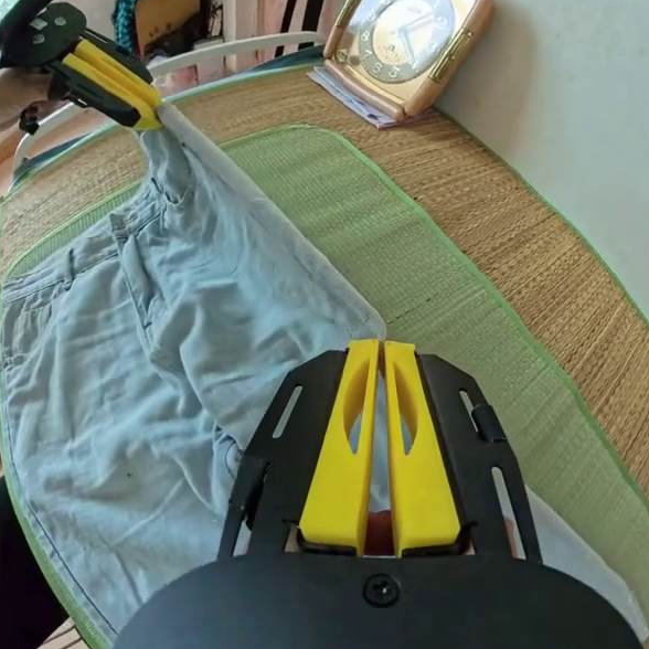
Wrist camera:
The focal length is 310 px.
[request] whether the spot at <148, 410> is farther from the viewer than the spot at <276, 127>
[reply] no
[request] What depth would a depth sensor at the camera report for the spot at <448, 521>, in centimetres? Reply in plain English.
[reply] By my estimate, the spot at <448, 521> is 5.4 cm from the camera.
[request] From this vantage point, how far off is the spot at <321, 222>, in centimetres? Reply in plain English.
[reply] The camera depth at the spot at <321, 222> is 44.5 cm.
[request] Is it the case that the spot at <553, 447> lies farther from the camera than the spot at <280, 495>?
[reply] yes
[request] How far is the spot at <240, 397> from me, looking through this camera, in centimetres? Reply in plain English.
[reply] The camera sees the spot at <240, 397> at a depth of 30.2 cm.
